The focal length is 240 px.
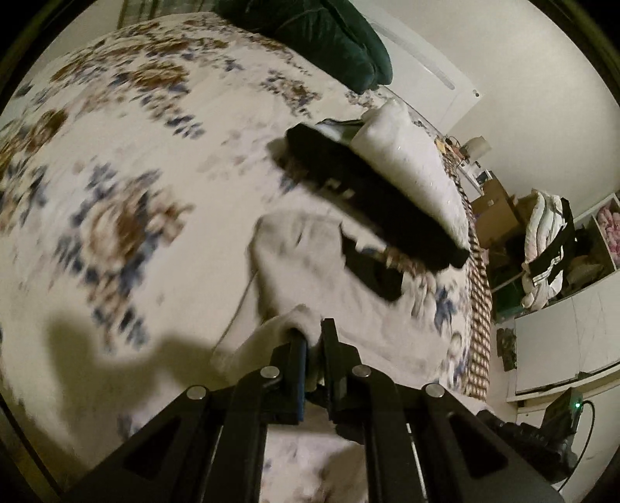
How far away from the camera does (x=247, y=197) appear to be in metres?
0.345

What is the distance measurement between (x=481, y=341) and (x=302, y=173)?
614mm

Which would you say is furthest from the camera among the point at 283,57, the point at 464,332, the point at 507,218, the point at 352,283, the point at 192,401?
the point at 507,218

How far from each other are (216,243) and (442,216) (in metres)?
0.381

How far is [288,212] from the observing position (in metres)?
0.366

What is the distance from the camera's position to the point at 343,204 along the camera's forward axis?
438 mm

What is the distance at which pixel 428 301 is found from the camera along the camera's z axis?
0.429m

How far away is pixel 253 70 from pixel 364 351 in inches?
29.08

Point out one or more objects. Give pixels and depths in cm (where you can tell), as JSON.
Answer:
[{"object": "dark green cushion", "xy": [333, 35]}, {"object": "floral bedsheet", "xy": [135, 154], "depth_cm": 27.2}, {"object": "small white garment", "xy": [305, 263], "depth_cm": 30.1}]

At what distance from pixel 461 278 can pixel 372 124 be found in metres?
0.444

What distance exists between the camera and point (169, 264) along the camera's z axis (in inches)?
10.02

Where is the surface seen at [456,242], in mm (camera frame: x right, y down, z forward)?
(291, -34, 407)

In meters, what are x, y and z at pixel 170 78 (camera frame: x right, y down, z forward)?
(-0.322, -0.420, 0.358)

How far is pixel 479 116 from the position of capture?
50.47 inches

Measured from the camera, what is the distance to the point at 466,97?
1175 millimetres

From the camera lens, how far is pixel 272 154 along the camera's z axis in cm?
40.5

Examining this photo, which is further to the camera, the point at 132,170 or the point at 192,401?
the point at 132,170

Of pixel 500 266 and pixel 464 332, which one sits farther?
pixel 500 266
